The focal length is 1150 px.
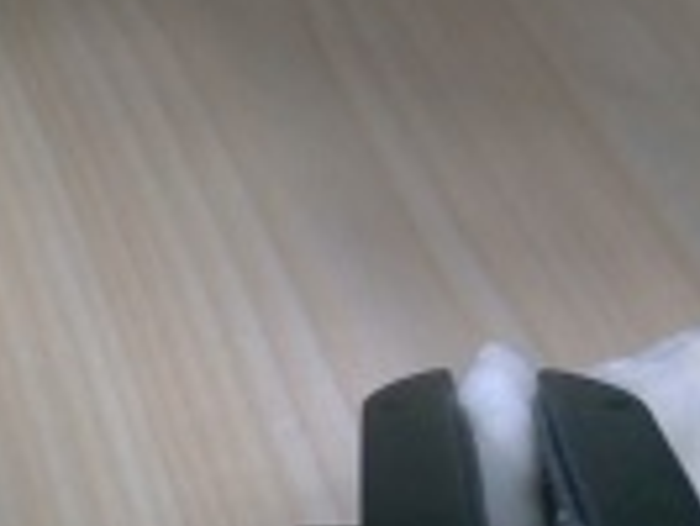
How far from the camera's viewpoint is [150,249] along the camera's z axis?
156 millimetres

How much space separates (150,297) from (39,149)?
0.03 metres

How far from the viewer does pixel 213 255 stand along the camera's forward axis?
154 millimetres

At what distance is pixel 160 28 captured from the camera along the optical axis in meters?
0.18

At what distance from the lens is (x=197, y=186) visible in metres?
0.16

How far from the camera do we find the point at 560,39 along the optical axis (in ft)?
0.54

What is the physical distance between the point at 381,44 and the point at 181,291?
0.157 ft

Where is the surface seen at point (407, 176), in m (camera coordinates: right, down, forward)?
(0.008, -0.011, 0.155)

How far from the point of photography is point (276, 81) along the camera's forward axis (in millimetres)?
170

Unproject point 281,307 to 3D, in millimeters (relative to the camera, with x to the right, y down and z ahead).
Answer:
(-9, 6, 147)

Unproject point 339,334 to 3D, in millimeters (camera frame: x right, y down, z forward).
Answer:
(-1, 9, 143)

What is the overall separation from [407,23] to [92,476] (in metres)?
0.08

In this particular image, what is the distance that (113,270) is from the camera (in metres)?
0.15

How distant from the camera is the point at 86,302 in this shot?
15.3cm

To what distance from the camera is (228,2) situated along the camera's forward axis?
0.593 feet

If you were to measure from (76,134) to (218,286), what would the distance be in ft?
0.12

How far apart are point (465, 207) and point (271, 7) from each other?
49 mm

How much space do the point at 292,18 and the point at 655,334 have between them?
0.247ft
